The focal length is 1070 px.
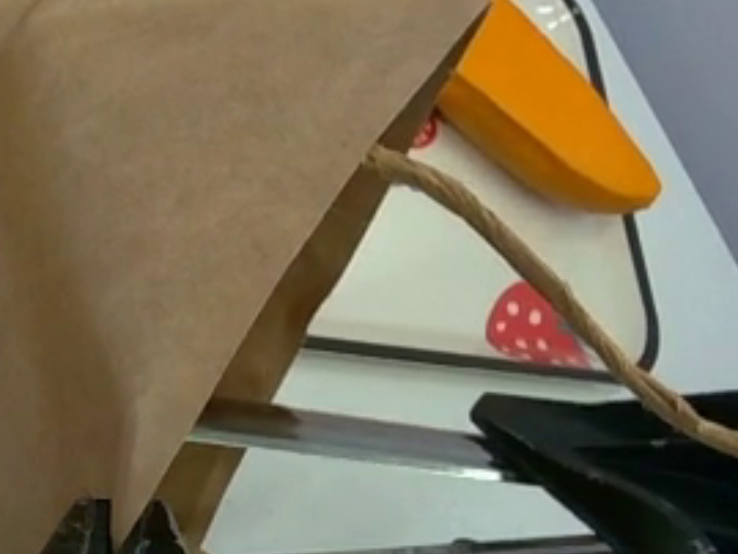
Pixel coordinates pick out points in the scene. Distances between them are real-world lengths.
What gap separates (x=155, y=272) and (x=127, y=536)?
0.04 metres

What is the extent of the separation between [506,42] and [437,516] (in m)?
0.25

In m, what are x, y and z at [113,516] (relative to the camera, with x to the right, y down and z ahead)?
(-0.032, 0.030, 0.130)

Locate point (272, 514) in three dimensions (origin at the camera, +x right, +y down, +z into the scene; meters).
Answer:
(-0.040, 0.098, 0.439)

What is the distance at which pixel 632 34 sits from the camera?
79.1cm

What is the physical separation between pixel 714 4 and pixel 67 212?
0.67 meters

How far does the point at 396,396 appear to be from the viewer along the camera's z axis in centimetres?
50.9

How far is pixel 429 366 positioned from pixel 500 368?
43 mm

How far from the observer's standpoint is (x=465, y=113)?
1.891 ft

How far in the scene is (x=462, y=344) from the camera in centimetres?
54.6

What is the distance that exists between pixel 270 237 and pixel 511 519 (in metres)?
0.40

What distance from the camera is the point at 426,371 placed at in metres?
0.53

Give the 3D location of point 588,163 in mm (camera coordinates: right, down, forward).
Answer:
(112, -59, 591)

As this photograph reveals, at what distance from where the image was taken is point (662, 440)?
0.28 metres

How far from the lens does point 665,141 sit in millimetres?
753

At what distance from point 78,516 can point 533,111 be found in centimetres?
47.8

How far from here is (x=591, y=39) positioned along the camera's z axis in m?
0.70

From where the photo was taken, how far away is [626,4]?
2.578ft
